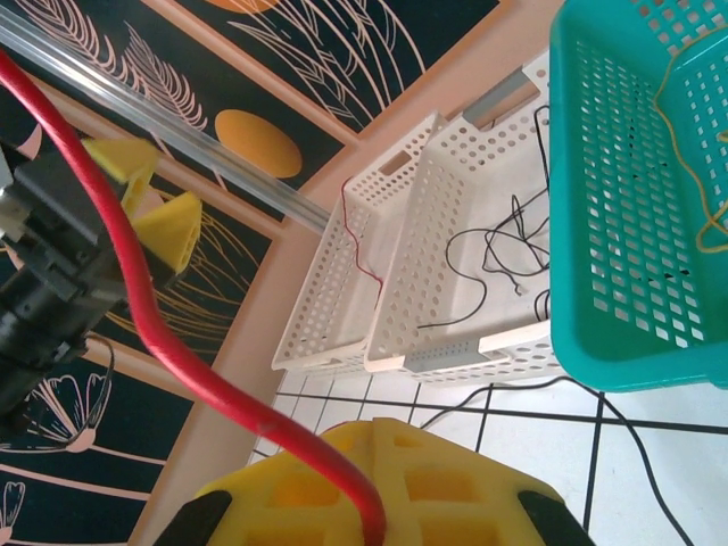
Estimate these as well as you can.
Prompt: I'd like to know which is nearer the camera: pixel (262, 135) or pixel (26, 216).
Response: pixel (26, 216)

Prompt: depth of pixel (436, 423)
Measure in centimeters. Number only.
Response: 41.4

Prompt: What depth would a depth sensor at the camera report for pixel (353, 222) (centimeters)? Number only.
Response: 75.8

Prompt: What's farther from the viewpoint: pixel (527, 43) or pixel (648, 238)?
Response: pixel (527, 43)

Prompt: the depth at pixel (387, 94) (centimeters)? Number only.
Response: 64.4

Prompt: Pixel (353, 222) to pixel (387, 94), how far (centimeters)? Number only.
Response: 21.1

